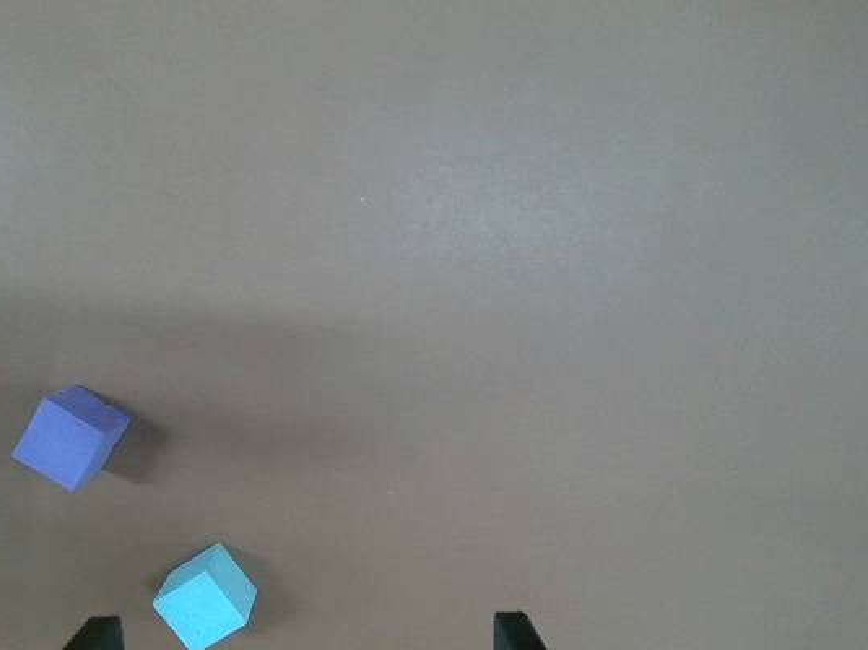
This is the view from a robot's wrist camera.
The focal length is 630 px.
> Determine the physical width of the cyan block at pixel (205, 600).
3.0 in
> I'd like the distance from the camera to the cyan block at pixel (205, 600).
21.2 in
